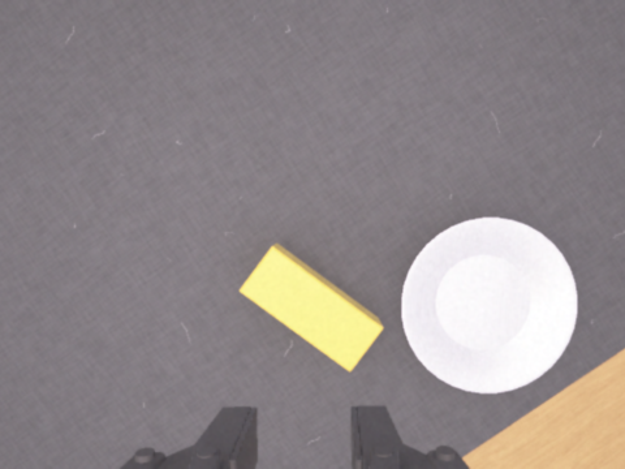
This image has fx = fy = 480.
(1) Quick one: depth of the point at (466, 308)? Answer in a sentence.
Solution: The point at (466, 308) sits about 42.1 centimeters away.
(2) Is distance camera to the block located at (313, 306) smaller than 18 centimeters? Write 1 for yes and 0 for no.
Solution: 0
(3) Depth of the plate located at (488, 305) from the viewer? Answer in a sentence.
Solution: That's 42.0 centimeters.
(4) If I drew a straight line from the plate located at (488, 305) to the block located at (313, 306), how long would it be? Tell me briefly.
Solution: 16.0 centimeters or so.
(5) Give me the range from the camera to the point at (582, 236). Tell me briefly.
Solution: Around 41.9 centimeters.
